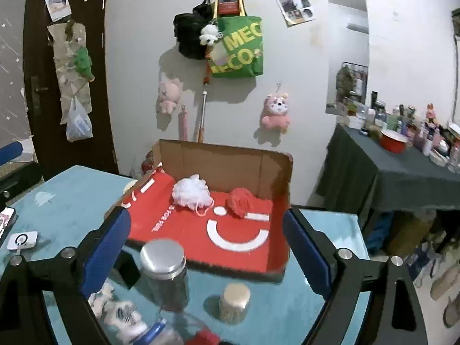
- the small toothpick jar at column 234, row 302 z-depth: 21 cm
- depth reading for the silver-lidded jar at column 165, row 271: 21 cm
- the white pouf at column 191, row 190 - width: 10 cm
